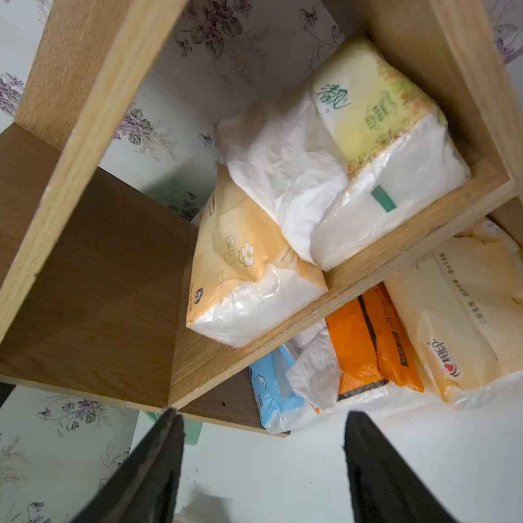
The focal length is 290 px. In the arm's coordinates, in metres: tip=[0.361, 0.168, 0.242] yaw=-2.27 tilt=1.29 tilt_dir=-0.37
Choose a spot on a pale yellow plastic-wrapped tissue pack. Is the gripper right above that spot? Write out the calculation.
Pale yellow plastic-wrapped tissue pack: at (500, 334)
Where the gripper would land: (492, 480)
Gap right in the picture ≈ 0.053 m
Gap up in the picture ≈ 0.071 m
Picture right, in the arm's axes = (cos(yaw), sin(yaw)) = (cos(-2.27), sin(-2.27)) = (-0.644, -0.765)
Picture up, in the arm's axes = (-sin(yaw), cos(yaw)) = (0.765, -0.644)
Move = gap right × picture right + gap up × picture up = 0.053 × (-0.644, -0.765) + 0.071 × (0.765, -0.644) = (0.020, -0.086) m
Target = tip + move = (0.361, 0.168) + (0.020, -0.086) = (0.381, 0.082) m
Distance to move = √(0.020² + (-0.086)²) = 0.088 m
Lined up (within 0.02 m)? 0.088 ≥ 0.02, so no
